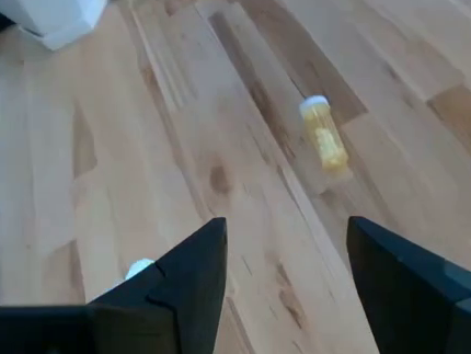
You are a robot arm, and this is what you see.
| side offset from the fingertips to the yellow bottle (centimetres; use signs: + is right) | 4.7 |
| forward distance from the jaw tips along the gripper's axis to the yellow bottle (centimetres) | 22.5 |
